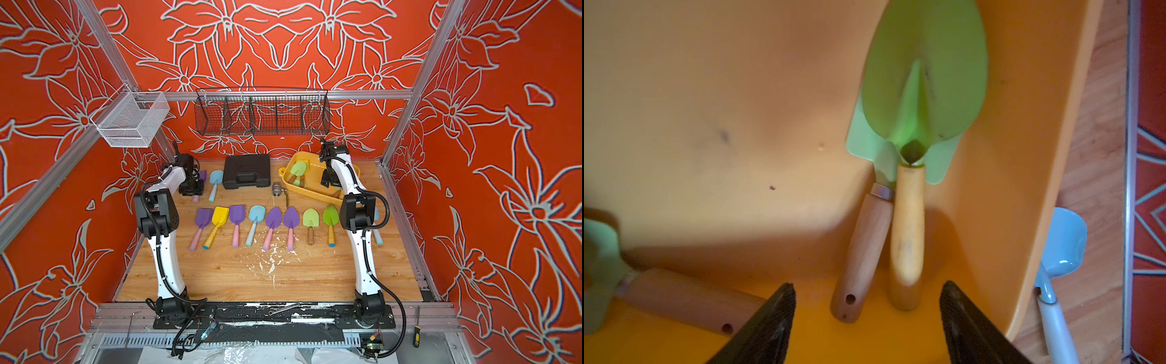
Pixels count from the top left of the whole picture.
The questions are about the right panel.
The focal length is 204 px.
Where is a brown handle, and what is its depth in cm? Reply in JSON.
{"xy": [862, 251], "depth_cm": 13.9}
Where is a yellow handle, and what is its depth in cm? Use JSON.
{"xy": [908, 226], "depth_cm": 13.5}
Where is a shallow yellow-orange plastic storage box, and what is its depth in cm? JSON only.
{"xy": [709, 87], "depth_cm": 12.0}
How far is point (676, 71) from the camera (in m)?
0.115
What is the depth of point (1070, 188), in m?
0.190
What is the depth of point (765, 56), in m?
0.121
